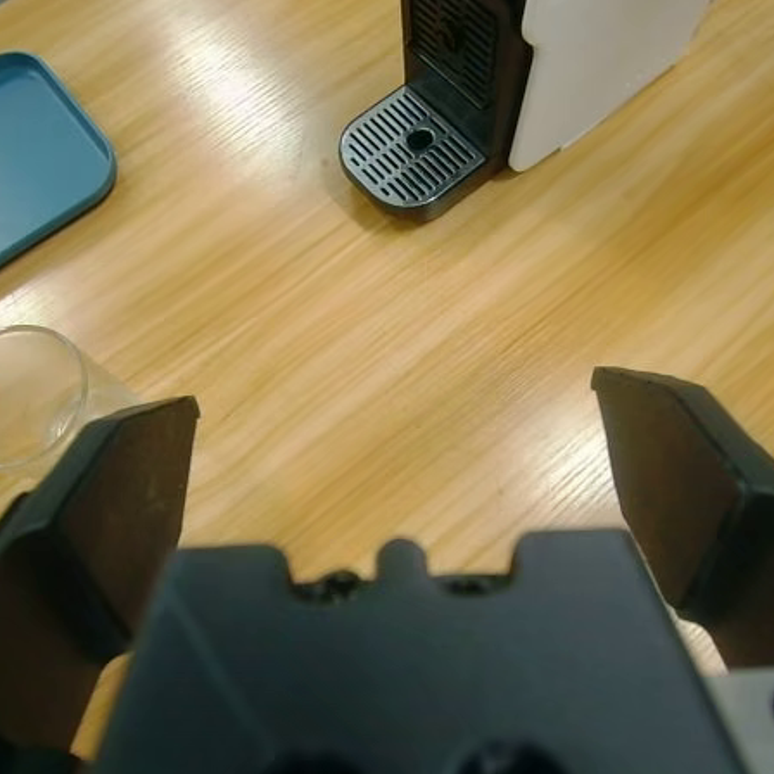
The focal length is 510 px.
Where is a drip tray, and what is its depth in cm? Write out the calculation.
Location: (403, 151)
Endpoints: (362, 112), (451, 201)
Apparent size = √((451 − 362)² + (201 − 112)²) = 126 px
True size ≈ 8.7 cm
Distance = focal length × true size / apparent size = 510 × 8.7 / 126 = 35.2 cm
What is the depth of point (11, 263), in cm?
34.8
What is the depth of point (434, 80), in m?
0.325
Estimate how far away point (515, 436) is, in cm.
31.4
